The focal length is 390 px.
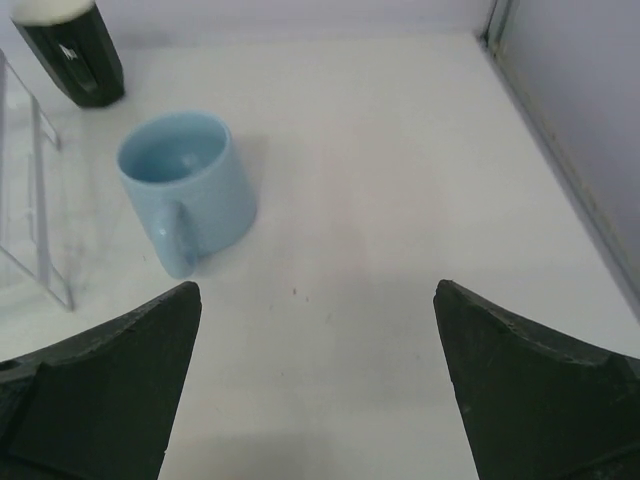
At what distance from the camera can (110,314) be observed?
310 millimetres

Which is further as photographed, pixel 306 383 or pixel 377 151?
pixel 377 151

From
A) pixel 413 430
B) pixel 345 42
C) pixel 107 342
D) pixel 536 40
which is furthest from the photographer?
pixel 345 42

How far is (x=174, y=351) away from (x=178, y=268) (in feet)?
0.577

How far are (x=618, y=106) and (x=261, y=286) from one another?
388 millimetres

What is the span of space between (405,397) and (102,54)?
1.537 feet

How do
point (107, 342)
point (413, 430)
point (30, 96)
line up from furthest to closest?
point (30, 96), point (413, 430), point (107, 342)

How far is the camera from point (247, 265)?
33.6 cm

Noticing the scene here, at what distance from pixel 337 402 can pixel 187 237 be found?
0.163 meters

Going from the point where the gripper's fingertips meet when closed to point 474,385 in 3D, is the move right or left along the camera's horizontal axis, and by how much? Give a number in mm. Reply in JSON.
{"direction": "right", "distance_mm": 46}

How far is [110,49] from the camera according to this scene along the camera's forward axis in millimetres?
445

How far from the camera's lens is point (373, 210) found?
371 mm

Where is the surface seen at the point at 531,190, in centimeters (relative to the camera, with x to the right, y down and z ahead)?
(20.5, -4.9, 38.2)

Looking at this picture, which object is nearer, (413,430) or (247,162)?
(413,430)

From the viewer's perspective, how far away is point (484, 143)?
426mm

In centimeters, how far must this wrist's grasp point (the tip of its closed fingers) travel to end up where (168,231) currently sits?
16.2

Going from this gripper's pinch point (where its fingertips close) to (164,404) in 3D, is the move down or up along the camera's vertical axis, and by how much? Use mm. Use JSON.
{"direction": "down", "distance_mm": 31}

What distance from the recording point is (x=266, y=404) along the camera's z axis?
0.267 m

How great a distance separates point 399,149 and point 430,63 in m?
0.188

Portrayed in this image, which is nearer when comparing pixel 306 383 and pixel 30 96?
pixel 306 383

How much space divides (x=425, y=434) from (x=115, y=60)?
502mm

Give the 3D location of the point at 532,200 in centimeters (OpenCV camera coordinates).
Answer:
(20.2, -3.8, 37.5)

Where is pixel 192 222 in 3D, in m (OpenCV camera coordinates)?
(-0.102, -0.014, 0.304)

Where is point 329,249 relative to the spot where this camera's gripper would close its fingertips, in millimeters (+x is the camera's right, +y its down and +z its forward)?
(7, -8, 195)

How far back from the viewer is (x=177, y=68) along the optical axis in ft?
1.749

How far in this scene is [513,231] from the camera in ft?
1.157

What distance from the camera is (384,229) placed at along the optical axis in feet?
1.169
